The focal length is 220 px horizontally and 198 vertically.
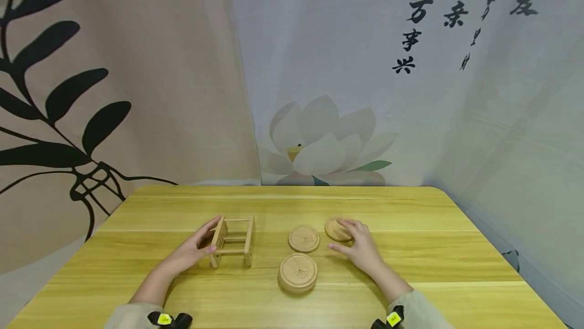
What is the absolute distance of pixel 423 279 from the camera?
45.3cm

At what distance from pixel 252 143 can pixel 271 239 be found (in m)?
0.281

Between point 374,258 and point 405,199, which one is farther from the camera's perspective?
point 405,199

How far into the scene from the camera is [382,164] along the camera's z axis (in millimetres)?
683

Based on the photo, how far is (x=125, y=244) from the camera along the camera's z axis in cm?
51.3

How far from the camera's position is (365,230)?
49.6 cm

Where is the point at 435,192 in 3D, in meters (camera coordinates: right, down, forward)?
(0.449, 0.097, 0.702)

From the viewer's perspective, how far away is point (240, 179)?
0.693m

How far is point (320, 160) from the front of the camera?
2.193ft

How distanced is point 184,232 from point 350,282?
421 millimetres

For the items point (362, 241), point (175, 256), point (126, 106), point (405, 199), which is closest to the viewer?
point (175, 256)

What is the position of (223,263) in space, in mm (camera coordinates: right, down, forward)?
(-159, 240, 481)

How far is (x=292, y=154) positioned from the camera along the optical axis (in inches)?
25.73

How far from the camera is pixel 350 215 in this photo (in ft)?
2.005

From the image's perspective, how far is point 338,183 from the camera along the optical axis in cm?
72.7

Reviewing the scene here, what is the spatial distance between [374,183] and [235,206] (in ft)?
1.488

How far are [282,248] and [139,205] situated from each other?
432 millimetres

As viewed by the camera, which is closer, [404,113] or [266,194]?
[404,113]

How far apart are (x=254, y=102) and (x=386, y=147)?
400 millimetres

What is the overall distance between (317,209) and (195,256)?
0.331 meters

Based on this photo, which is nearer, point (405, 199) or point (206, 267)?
point (206, 267)

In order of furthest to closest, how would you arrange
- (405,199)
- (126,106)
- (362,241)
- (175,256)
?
(405,199), (126,106), (362,241), (175,256)

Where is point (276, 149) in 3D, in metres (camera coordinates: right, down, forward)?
(-0.056, -0.049, 0.635)
